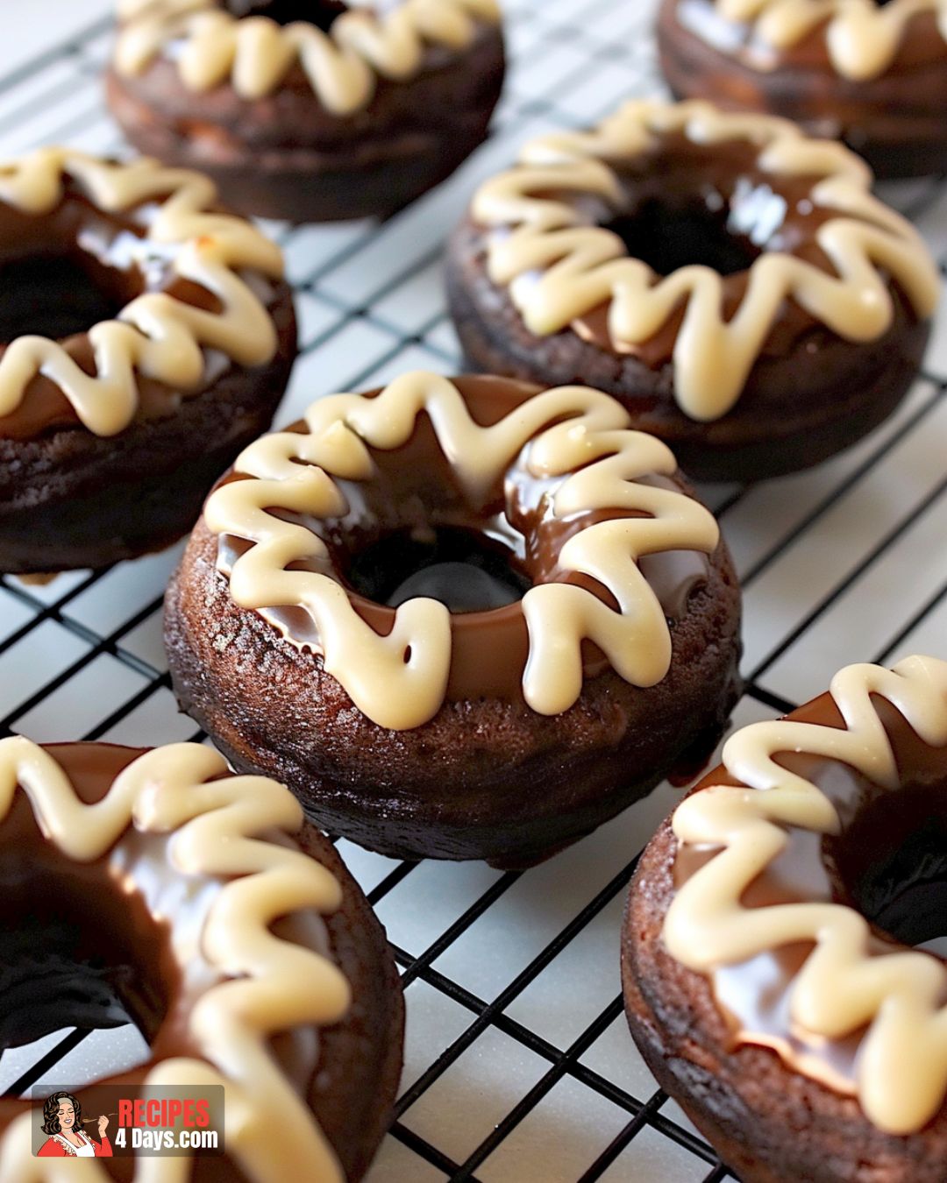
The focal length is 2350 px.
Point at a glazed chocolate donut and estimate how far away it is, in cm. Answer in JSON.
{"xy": [459, 619], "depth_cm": 32.4}
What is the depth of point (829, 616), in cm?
39.3
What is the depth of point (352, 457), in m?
0.35
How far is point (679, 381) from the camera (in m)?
0.37
